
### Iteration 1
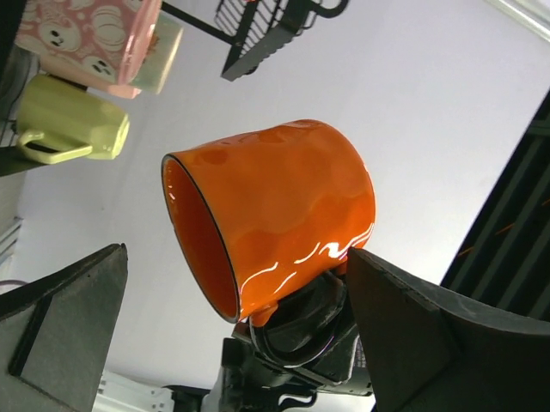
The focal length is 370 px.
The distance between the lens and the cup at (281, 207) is 161 millimeters.
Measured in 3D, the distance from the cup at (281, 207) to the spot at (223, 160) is 32 millimeters.
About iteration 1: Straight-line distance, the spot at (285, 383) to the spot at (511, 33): 825 millimeters.
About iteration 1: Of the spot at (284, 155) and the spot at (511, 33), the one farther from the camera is the spot at (511, 33).

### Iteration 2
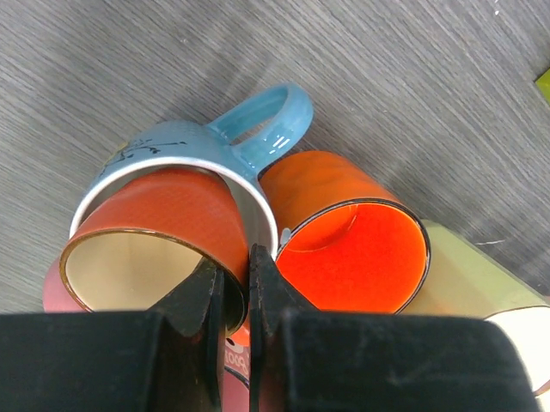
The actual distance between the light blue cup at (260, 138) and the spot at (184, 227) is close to 56 millimeters.

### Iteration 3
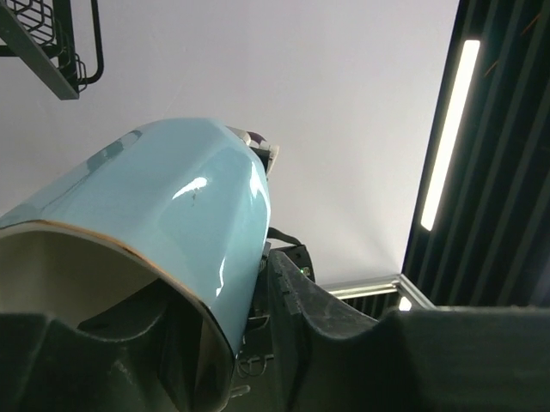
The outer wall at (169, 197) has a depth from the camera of 102 millimeters.
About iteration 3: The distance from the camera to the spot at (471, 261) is 2275 millimeters.
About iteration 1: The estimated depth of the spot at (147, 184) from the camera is 683 millimeters.
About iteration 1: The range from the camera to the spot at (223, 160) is 162 millimeters.
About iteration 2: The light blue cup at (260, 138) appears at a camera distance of 148 millimeters.
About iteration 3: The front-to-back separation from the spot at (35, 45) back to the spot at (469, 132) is 1927 millimeters.
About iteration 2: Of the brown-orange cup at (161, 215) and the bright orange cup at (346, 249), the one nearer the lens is the brown-orange cup.
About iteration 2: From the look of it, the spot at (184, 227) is 109 millimeters from the camera.
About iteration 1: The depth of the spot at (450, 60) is 773 millimeters.
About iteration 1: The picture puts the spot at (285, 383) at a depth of 344 millimeters.
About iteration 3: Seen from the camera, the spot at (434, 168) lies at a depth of 2332 millimeters.
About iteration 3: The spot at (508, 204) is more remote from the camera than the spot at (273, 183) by 1219 millimeters.
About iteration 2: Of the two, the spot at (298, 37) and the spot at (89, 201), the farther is the spot at (298, 37).
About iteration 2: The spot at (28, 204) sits 227 millimeters from the camera.
